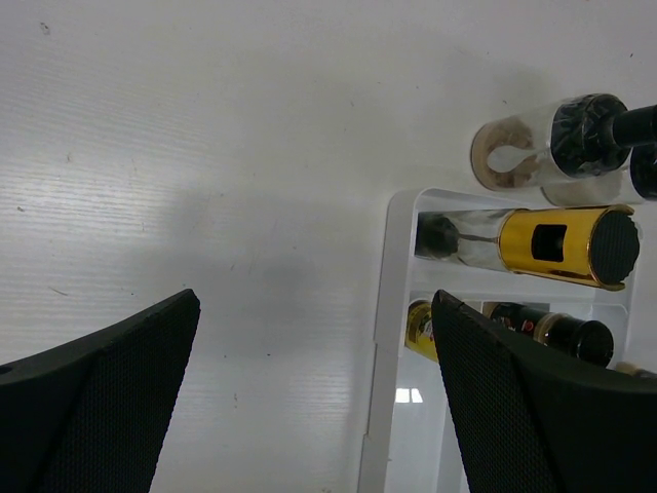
* **depth reading for the white tabletop at (204,154):** 11.5 inches
* **depth reading for the point at (549,26):** 15.5 inches
* **depth reading for the pale jar at (534,149):** 12.2 inches
